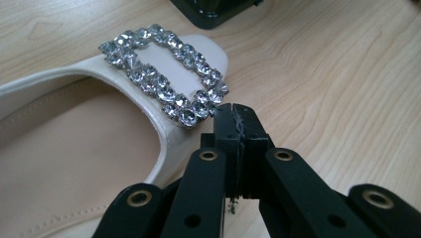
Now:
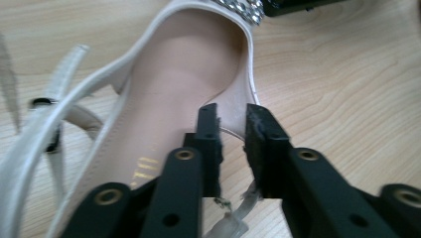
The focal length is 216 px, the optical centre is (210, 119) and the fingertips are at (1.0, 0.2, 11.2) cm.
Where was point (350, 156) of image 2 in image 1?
[363, 179]
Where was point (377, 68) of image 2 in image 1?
[361, 49]
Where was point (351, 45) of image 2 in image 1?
[322, 30]
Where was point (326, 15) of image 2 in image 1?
[280, 3]
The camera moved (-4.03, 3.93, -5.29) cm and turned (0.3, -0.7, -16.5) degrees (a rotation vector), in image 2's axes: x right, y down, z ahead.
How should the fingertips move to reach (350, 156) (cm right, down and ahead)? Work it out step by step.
Same point in image 1: (363, 179)
Lens distortion: small
Corrected for the turn = (363, 179) rotated by (-0.3, 0.7, 16.5) degrees = (343, 223)
Shift in y = 223 − 156 = 67 px
Pixels from centre = 223 − 119 = 104 px
Depth = (focal length × move down − pixels from centre × move ahead) / shift = (216 × 3.93 − 104 × (-5.29)) / 67 = (848.88 − (-550.16)) / 67 = 1399.04 / 67 = 20.9 cm
Right of the camera ≈ 13.7 cm
Down from the camera ≈ 3.6 cm
Offset = (right, down, depth) − fingertips = (13.7, 3.6, 20.9) − (1.0, 0.2, 11.2) = (12.7, 3.4, 9.7) cm
Is that point where the fingertips would close? no
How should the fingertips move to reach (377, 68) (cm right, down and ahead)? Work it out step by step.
Same point in image 1: (361, 49)
Lens distortion: small
Corrected for the turn = (361, 49) rotated by (-0.3, 0.7, 16.5) degrees = (378, 96)
Shift in y = 96 − 68 = 28 px
Pixels from centre = 96 − 119 = -23 px
Depth = (focal length × move down − pixels from centre × move ahead) / shift = (216 × 3.93 − (-23) × (-5.29)) / 28 = (848.88 − 121.67) / 28 = 727.21 / 28 = 26.0 cm
Right of the camera ≈ 20.3 cm
Down from the camera ≈ -6.1 cm
Offset = (right, down, depth) − fingertips = (20.3, -6.1, 26.0) − (1.0, 0.2, 11.2) = (19.3, -6.3, 14.8) cm
Is that point where the fingertips would close? no
